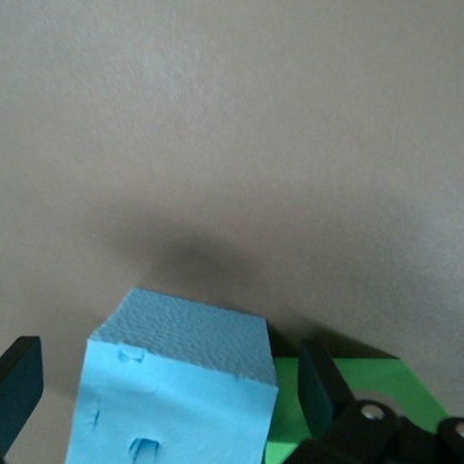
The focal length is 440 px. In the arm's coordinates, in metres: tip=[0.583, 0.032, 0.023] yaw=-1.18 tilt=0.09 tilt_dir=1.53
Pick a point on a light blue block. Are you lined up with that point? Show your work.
Light blue block: at (173, 388)
Going straight down, the gripper lands at: (170, 366)
Gap right in the image ≈ 0.007 m
Gap up in the image ≈ 0.008 m (measured in the arm's xy plane; from this camera angle, the point appears below the landing spot)
Image right, in the arm's axes = (cos(yaw), sin(yaw)) = (cos(-1.18), sin(-1.18)) = (0.381, -0.925)
Image up, in the arm's axes = (-sin(yaw), cos(yaw)) = (0.925, 0.381)
Move = gap right · image right + gap up · image up = 0.007 · (0.381, -0.925) + 0.008 · (0.925, 0.381) = (0.010, -0.003) m
New position = tip + move = (0.583, 0.032) + (0.010, -0.003) = (0.593, 0.029) m
Distance to move = √(0.010² + (-0.003)²) = 0.010 m
Lined up (within 0.02 m)? 0.010 < 0.02, so yes
